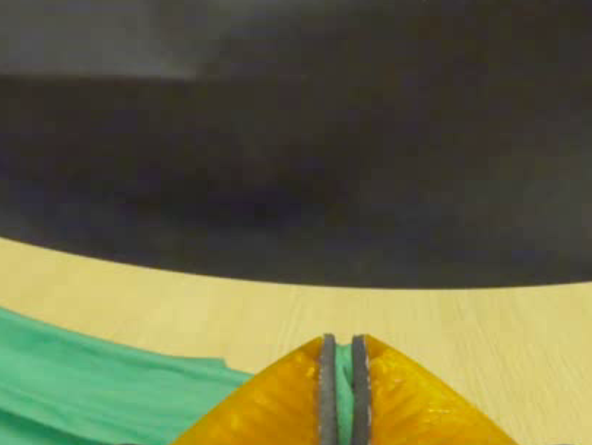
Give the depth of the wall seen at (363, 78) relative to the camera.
33.0 centimeters
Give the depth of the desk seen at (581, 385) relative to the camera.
25.2 centimeters
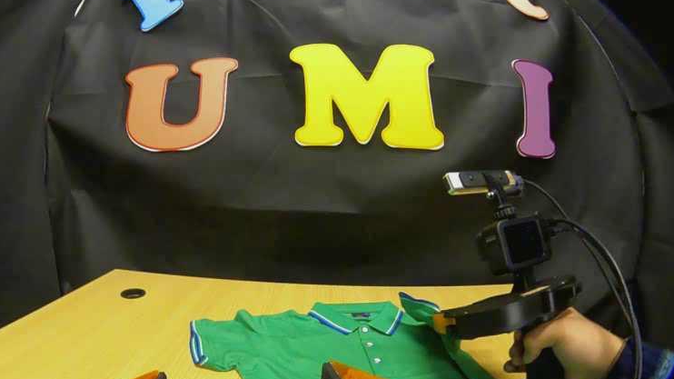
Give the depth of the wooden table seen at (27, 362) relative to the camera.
14.4 centimeters
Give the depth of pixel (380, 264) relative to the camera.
67.3 centimeters
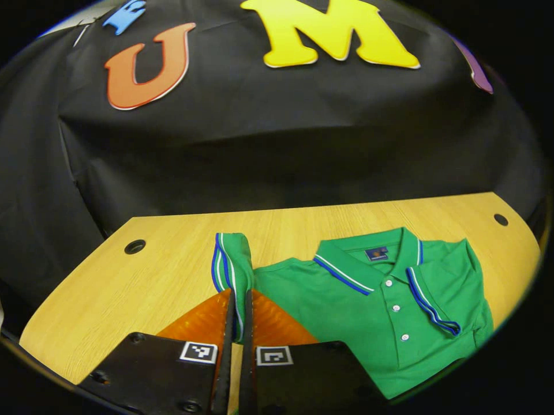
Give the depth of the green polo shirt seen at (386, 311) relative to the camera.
15.3 centimeters
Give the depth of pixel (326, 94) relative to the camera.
28.0 centimeters
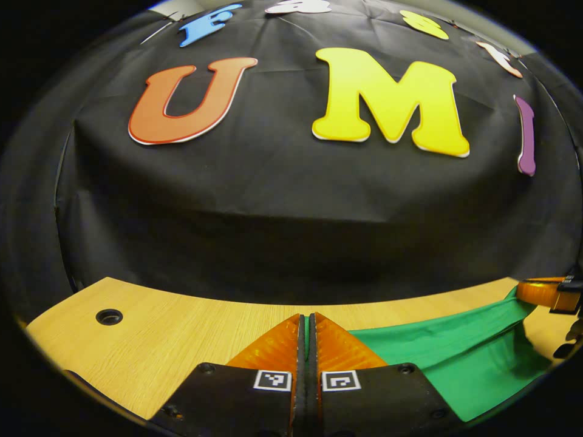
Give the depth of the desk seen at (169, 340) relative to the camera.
18.4 centimeters
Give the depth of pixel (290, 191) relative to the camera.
32.0 centimeters
